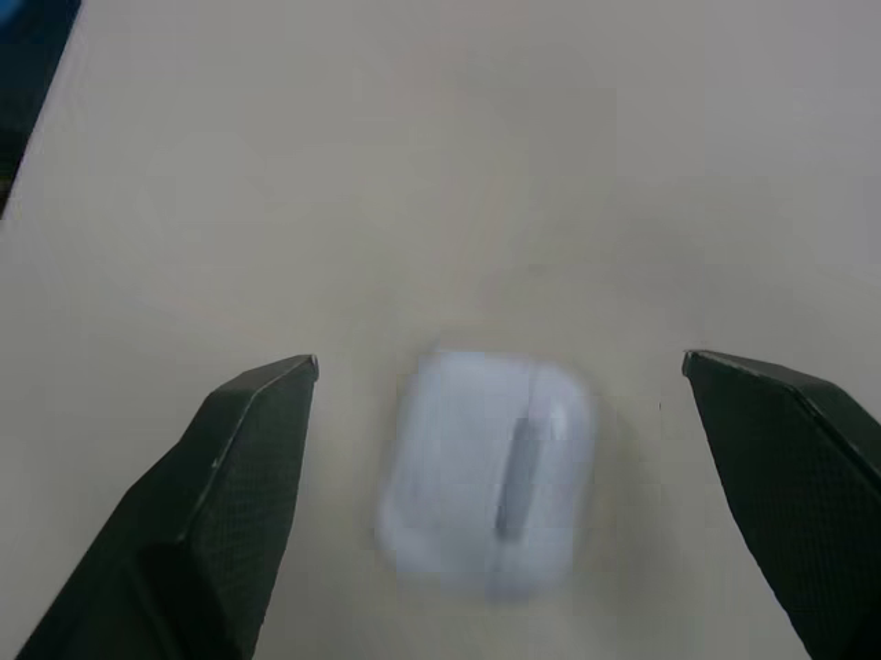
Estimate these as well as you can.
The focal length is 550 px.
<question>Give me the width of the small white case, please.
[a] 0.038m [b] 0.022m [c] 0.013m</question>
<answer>a</answer>
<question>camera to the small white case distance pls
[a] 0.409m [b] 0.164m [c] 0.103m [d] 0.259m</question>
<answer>c</answer>
